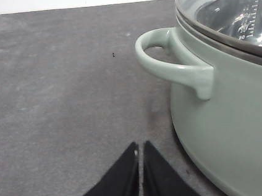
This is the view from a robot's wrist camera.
### Judge whether the steamer at pixel (260, 95) lies more than 7 cm away from the camera.
yes

### how far the surface at (246, 95) from the steamer at pixel (260, 95)
Give it in cm. Digits only.
0.8

### Which one is farther, camera-wise: the surface at (127, 132) or the surface at (62, 43)?
surface at (62, 43)

